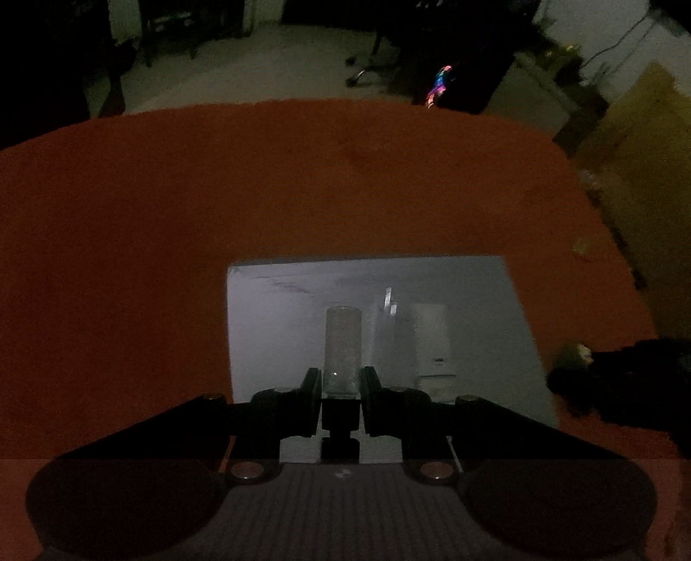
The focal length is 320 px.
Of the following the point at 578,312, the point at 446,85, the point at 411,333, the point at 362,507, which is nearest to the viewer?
the point at 362,507

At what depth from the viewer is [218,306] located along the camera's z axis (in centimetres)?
43.9

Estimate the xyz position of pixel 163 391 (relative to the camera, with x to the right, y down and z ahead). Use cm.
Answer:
(-24.5, 13.5, 35.5)

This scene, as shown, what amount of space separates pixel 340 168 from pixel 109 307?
492mm

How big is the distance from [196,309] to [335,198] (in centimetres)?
31.4

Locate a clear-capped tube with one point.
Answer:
(343, 345)

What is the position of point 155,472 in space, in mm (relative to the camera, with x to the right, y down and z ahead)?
(-40, 38, 48)

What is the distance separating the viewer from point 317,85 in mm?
1676

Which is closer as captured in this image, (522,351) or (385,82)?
(522,351)

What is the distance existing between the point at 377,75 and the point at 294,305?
2.03 m

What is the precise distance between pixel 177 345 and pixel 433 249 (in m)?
0.45

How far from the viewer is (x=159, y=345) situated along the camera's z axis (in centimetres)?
38.3

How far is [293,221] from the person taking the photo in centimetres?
53.4

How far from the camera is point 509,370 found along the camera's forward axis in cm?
44.2

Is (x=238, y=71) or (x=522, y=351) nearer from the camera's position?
(x=522, y=351)

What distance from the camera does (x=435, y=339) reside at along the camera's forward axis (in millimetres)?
443

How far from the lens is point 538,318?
0.55 m

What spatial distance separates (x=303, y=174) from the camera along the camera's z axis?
0.58 metres

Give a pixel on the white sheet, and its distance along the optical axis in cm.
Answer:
[475, 328], 46.3 cm
